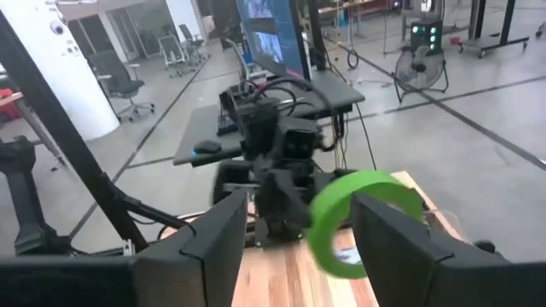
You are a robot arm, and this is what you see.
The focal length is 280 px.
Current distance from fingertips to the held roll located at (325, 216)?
15.1 cm

